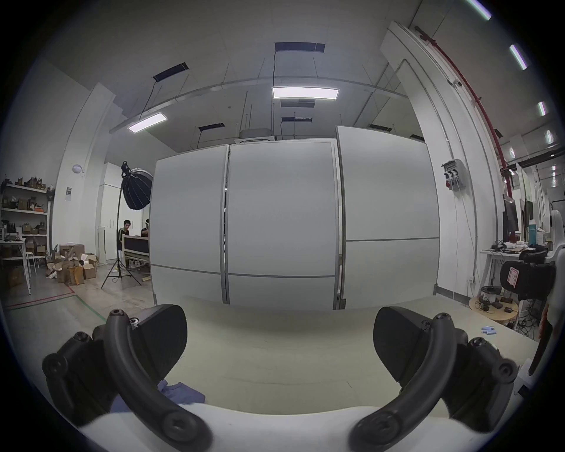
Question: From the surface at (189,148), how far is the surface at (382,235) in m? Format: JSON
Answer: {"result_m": 9.68}

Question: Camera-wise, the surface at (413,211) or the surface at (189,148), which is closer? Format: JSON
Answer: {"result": "surface at (413,211)"}

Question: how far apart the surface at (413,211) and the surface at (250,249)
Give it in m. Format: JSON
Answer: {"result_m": 1.61}

